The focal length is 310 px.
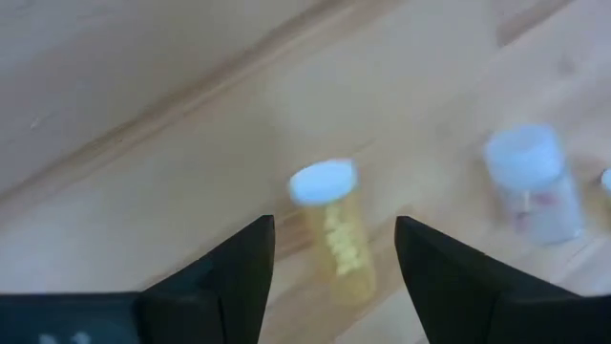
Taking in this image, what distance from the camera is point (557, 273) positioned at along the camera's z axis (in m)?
0.220

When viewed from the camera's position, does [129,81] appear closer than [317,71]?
Yes

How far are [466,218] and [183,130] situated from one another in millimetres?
155

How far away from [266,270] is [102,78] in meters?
0.084

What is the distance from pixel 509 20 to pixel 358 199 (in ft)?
0.385

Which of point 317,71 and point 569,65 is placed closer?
point 317,71

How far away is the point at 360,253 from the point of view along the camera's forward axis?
15.6cm

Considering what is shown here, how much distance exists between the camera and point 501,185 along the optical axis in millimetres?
162

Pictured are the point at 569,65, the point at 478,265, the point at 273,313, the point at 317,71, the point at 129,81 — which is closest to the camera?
the point at 478,265

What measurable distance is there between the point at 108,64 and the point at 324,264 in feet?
0.396

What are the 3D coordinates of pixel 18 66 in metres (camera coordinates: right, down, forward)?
(-0.090, -0.034, 0.096)

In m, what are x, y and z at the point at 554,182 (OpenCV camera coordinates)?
(0.122, 0.004, 0.151)

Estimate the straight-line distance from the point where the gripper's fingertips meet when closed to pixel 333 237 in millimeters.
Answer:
39

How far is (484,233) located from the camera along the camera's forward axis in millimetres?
184

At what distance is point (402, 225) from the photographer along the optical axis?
10.0 centimetres

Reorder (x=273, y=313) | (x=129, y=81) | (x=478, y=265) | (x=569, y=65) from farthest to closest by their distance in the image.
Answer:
(x=569, y=65)
(x=273, y=313)
(x=129, y=81)
(x=478, y=265)

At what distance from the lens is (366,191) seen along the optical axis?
0.490 ft

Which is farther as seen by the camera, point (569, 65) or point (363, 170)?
point (569, 65)

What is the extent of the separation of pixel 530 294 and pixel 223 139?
0.105 m

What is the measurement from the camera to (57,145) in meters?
0.104

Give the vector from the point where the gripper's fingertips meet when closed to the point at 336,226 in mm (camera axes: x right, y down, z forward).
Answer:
(3, 5, 36)

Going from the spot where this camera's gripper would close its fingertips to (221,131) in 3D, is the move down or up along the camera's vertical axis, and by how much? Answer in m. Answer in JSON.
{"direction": "up", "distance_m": 0.036}

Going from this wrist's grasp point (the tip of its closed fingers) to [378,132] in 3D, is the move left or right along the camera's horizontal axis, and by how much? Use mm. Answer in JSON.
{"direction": "right", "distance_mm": 22}

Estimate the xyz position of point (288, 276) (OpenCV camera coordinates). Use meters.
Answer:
(-0.009, 0.048, 0.147)

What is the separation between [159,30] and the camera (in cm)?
10.6

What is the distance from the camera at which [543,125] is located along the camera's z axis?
17.9 cm

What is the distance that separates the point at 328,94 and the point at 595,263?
0.836 ft
